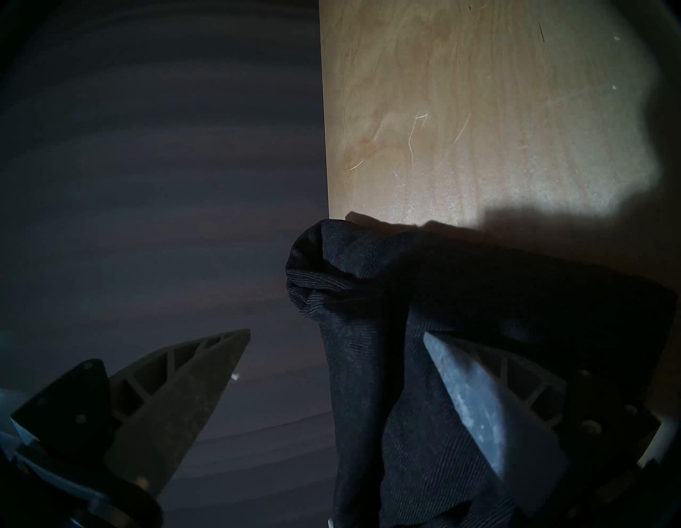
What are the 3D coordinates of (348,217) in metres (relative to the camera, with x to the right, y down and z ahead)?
(0.013, -0.049, 0.277)

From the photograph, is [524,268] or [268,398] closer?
[524,268]

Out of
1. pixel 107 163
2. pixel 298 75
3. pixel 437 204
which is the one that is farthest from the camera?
pixel 298 75

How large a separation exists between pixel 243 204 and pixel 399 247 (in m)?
0.711

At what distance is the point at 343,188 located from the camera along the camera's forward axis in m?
0.282

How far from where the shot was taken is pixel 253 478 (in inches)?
34.11

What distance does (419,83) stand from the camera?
0.157m

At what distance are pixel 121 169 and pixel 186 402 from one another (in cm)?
83.0

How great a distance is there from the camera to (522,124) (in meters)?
0.102

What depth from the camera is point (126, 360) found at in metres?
0.687

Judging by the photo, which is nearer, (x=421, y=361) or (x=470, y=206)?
(x=421, y=361)

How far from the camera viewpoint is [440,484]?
0.102m

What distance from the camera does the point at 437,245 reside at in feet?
0.399

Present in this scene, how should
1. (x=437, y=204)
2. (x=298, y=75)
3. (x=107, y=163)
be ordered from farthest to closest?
(x=298, y=75), (x=107, y=163), (x=437, y=204)

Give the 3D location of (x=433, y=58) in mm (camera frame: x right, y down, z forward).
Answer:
(60, -127, 142)

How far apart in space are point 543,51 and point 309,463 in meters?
1.258

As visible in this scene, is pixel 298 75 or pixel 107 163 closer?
pixel 107 163

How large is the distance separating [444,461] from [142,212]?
0.839 meters

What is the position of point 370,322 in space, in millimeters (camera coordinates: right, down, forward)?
(15, 27, 116)

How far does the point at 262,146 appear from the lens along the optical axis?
2.454 feet

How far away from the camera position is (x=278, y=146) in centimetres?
76.5

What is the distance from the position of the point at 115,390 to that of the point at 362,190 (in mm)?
230

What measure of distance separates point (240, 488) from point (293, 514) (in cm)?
30.9
